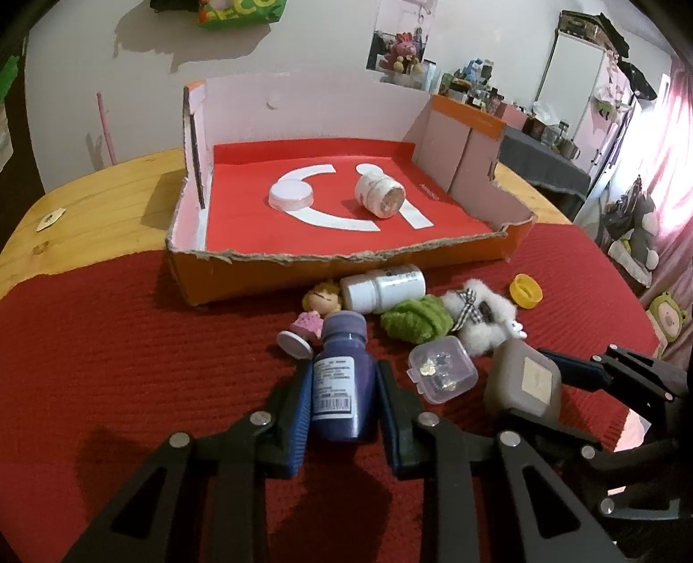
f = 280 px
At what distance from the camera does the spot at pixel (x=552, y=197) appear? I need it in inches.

roughly 49.2 in

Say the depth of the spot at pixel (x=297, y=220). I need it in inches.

roughly 8.5 in

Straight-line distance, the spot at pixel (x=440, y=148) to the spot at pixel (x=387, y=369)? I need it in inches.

roughly 11.9 in

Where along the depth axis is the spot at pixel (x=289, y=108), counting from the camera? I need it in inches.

roughly 10.2 in

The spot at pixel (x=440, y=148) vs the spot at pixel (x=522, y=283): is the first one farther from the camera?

yes

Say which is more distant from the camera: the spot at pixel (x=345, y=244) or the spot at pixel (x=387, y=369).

the spot at pixel (x=345, y=244)

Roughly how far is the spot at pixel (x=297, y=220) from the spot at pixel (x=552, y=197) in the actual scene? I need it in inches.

roughly 67.1 in

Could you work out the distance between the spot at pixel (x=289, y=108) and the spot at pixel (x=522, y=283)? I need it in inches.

roughly 11.7 in

